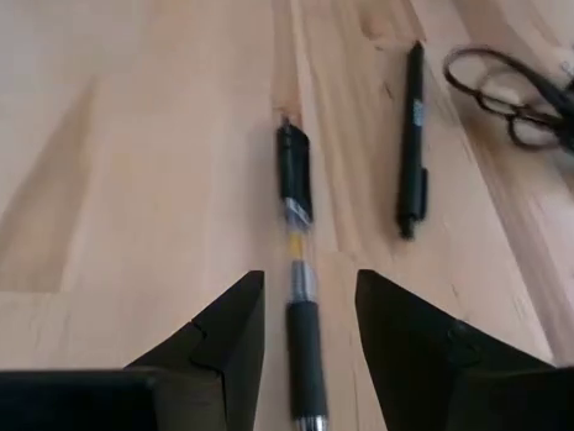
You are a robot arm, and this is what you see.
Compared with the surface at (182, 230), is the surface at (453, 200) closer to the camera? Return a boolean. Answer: false
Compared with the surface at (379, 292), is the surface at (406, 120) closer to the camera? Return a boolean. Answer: false
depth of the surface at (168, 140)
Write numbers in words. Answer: seven inches
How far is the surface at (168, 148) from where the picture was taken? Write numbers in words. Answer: seven inches
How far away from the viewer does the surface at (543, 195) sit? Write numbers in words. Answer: eight inches
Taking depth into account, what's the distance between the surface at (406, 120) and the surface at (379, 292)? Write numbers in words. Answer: five inches
